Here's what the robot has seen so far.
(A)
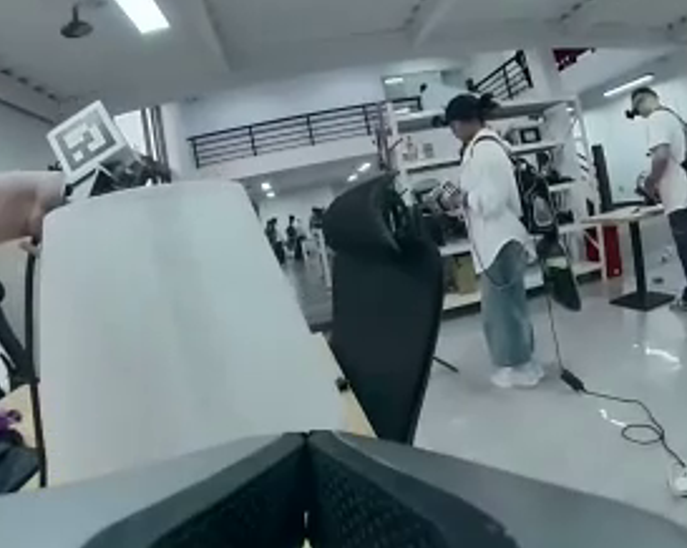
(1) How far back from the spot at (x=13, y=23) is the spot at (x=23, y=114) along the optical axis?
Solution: I'd say 0.91 m.
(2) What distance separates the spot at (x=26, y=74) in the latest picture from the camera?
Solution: The spot at (x=26, y=74) in the latest picture sits about 2.43 m away.
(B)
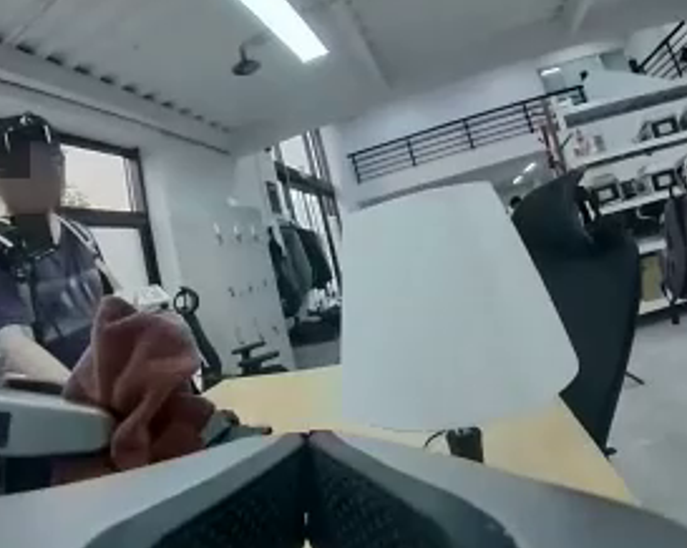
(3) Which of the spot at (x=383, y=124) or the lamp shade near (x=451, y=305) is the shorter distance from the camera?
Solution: The closer one is the lamp shade near (x=451, y=305).
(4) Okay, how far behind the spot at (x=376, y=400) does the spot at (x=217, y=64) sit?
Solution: by 2.48 m
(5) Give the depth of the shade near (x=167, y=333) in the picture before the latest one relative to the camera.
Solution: Its depth is about 0.18 m.
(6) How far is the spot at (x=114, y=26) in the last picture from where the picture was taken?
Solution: Roughly 1.92 m.
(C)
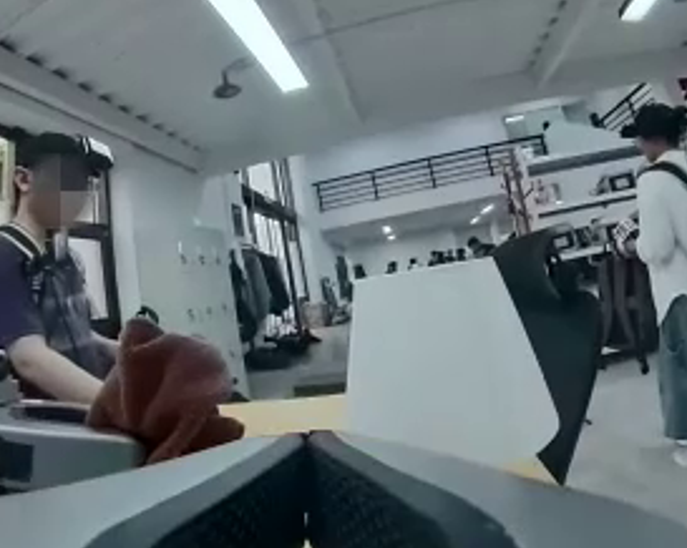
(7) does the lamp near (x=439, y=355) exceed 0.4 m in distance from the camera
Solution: no
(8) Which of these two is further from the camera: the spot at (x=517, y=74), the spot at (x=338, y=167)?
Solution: The spot at (x=338, y=167) sits farther back.
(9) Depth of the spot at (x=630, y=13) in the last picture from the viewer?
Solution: 1.97 m.
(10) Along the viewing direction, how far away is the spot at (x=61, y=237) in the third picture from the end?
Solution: The spot at (x=61, y=237) in the third picture from the end sits about 0.18 m away.
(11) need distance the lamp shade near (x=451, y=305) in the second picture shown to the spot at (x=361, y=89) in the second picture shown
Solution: ~4.00 m
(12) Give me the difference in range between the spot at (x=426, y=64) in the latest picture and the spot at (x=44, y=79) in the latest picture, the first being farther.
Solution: 1.15 m more distance.
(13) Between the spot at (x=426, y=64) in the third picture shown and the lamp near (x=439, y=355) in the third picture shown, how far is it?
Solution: That's roughly 3.53 m.
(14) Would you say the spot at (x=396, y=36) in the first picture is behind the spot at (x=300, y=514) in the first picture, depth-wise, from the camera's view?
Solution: yes
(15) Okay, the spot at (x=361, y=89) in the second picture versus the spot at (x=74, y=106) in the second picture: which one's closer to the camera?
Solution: The spot at (x=74, y=106) in the second picture, by the look of it.
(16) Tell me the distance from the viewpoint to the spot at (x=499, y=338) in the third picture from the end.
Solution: Roughly 2.04 m.
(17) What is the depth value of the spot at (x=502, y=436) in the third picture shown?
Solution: It's about 0.28 m away.
